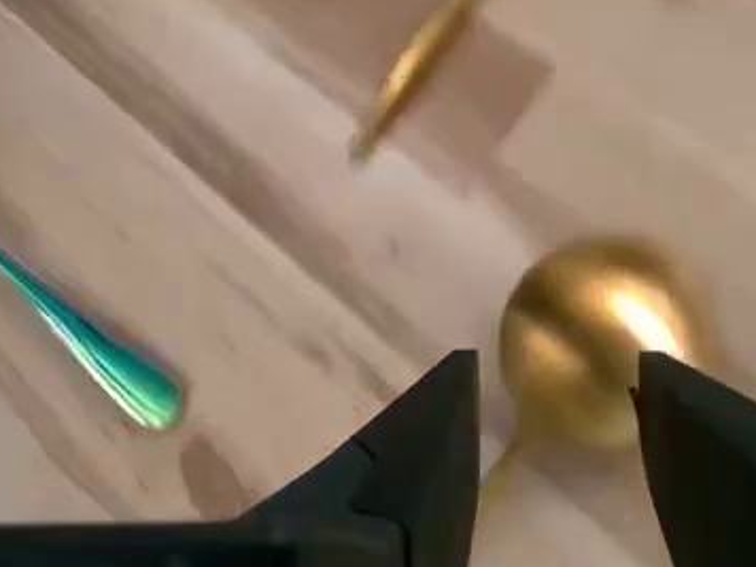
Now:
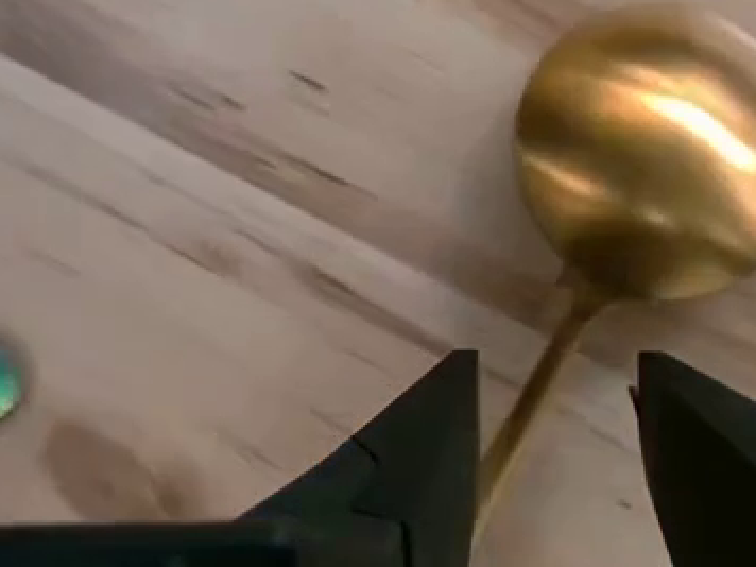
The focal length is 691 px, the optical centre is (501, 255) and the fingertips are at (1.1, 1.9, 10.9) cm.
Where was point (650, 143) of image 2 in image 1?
[607, 325]
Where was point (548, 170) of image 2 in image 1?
[527, 329]
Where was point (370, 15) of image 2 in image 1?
[442, 214]
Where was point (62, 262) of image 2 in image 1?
[224, 332]
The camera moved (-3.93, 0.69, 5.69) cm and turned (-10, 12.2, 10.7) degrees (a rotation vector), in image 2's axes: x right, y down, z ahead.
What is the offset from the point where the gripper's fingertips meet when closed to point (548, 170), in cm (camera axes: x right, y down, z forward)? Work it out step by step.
In image 1: (527, 329)
Lens distortion: small
Corrected for the turn = (527, 329) rotated by (10, -12.2, -10.7) degrees = (381, 216)
Parallax in x = 381 − 548 = -167 px
Pixels from centre = 381 − 501 = -120 px
Depth = (focal length × move right − pixels from centre × move ahead) / parallax = (691 × (-3.93) − (-120) × 5.69) / (-167) = (-2715.63 − (-682.8)) / (-167) = -2032.83 / (-167) = 12.2 cm
Right of the camera = (x − centre x) × depth / focal length = (548 − 501) × 12.2 / 691 = 0.8 cm
Down from the camera = (y − centre y) × depth / focal length = (170 − 255) × 12.2 / 691 = -1.5 cm
From the fingertips = (right, down, depth) − fingertips = (0.8, -1.5, 12.2) − (1.1, 1.9, 10.9) = (-0.3, -3.4, 1.3) cm
If I closed now, would that point be between the fingertips? no
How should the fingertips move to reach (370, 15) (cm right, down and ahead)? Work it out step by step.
In image 1: (442, 214)
Lens distortion: small
Corrected for the turn = (442, 214) rotated by (10, -12.2, -10.7) degrees = (267, 113)
Parallax in x = 267 − 370 = -103 px
Pixels from centre = 267 − 501 = -234 px
Depth = (focal length × move right − pixels from centre × move ahead) / parallax = (691 × (-3.93) − (-234) × 5.69) / (-103) = (-2715.63 − (-1331.46)) / (-103) = -1384.17 / (-103) = 13.4 cm
Right of the camera = (x − centre x) × depth / focal length = (370 − 501) × 13.4 / 691 = -2.5 cm
Down from the camera = (y − centre y) × depth / focal length = (15 − 255) × 13.4 / 691 = -4.7 cm
From the fingertips = (right, down, depth) − fingertips = (-2.5, -4.7, 13.4) − (1.1, 1.9, 10.9) = (-3.6, -6.6, 2.5) cm
If I closed now, would that point be between the fingertips? no
